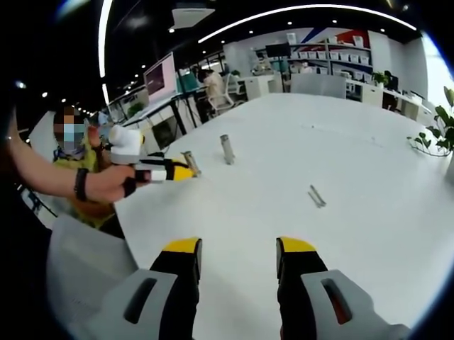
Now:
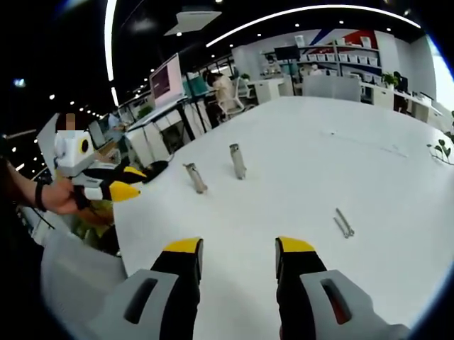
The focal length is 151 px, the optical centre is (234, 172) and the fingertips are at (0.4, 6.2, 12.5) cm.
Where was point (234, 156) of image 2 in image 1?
[224, 145]
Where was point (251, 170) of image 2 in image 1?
[240, 157]
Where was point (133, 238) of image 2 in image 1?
[136, 222]
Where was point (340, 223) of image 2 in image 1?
[313, 196]
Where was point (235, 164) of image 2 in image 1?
[225, 152]
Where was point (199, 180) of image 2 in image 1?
[194, 165]
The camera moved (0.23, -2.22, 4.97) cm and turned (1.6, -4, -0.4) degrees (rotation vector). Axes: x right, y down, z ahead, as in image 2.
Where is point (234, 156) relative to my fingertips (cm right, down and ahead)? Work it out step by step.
In image 1: (224, 145)
Lens distortion: small
Without the rotation = (224, 145) rotated by (-1.6, 4, 0.4) degrees = (235, 149)
Shift in y = 149 − 156 = -7 px, too small to triangulate
Depth ≈ 29.9 cm
Right of the camera ≈ -0.1 cm
Down from the camera ≈ -3.3 cm
From the fingertips = (right, down, depth) − fingertips = (-0.1, -3.3, 29.9) − (0.4, 6.2, 12.5) = (-0.5, -9.5, 17.4) cm
Between the fingers? no
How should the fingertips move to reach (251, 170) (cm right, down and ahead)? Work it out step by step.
In image 1: (240, 157)
Lens distortion: small
Without the rotation = (240, 157) rotated by (-1.6, 4, 0.4) degrees = (251, 161)
Shift in y = 161 − 170 = -9 px, too small to triangulate
Depth ≈ 32.8 cm
Right of the camera ≈ 3.6 cm
Down from the camera ≈ -0.6 cm
From the fingertips = (right, down, depth) − fingertips = (3.6, -0.6, 32.8) − (0.4, 6.2, 12.5) = (3.2, -6.8, 20.3) cm
Between the fingers? no
